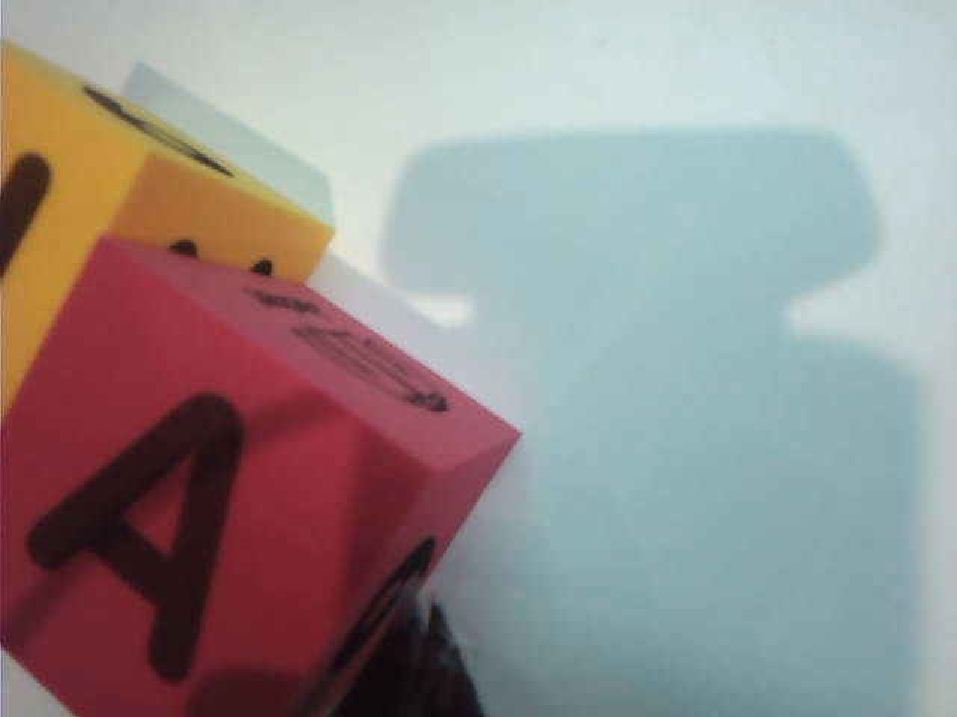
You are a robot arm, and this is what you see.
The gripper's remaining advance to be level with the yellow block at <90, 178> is 1.8 cm.
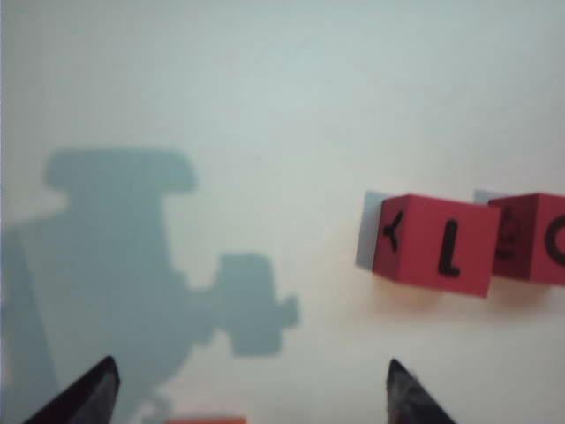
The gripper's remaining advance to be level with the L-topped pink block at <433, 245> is 11.4 cm.
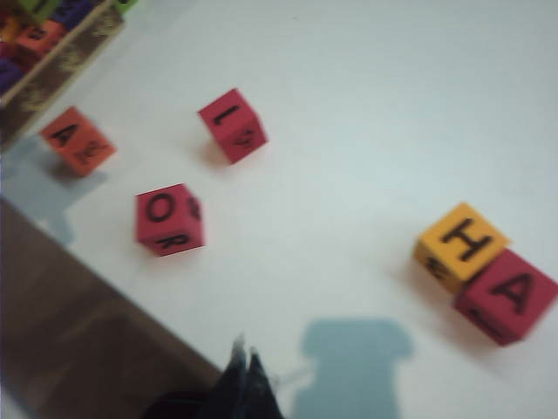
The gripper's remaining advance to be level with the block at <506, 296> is 16.1 cm.
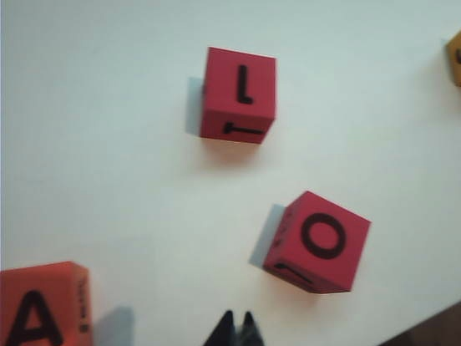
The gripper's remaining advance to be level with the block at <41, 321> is 6.8 cm.
